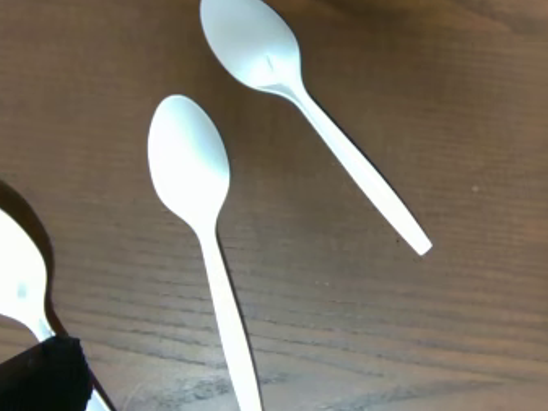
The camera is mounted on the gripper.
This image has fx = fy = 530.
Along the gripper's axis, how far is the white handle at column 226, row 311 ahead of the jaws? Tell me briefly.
0.133 metres along the approach axis.
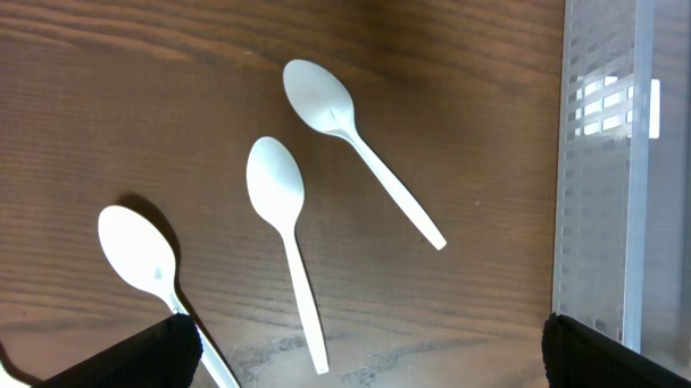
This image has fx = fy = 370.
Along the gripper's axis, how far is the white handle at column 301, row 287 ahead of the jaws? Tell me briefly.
0.135 metres along the approach axis.
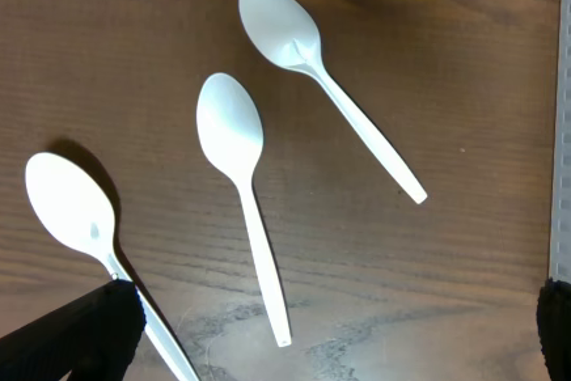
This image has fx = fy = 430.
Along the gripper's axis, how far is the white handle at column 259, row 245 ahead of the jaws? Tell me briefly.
0.136 metres along the approach axis.
